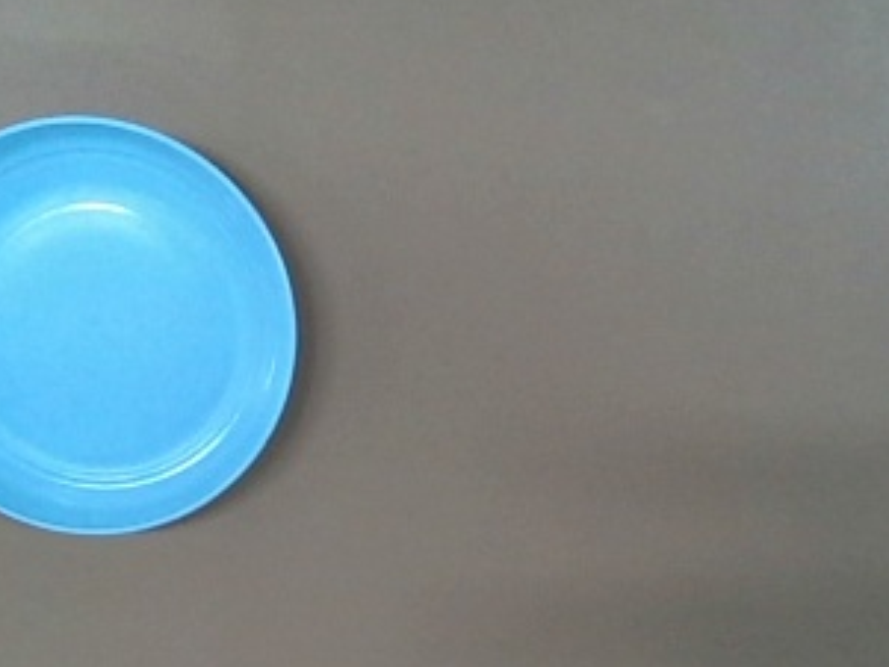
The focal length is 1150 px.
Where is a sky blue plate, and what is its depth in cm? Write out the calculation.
Position in the image: (87, 320)
Endpoints: (87, 119), (87, 535)
Span in the image = 535 - 119 = 416 px
True span ~ 19.8 cm
Distance from the camera = focal length * true span / span in the image = 1150 * 19.8 / 416 = 54.7 cm
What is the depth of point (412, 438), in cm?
56.9
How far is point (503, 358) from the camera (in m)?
0.560
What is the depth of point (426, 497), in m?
0.575
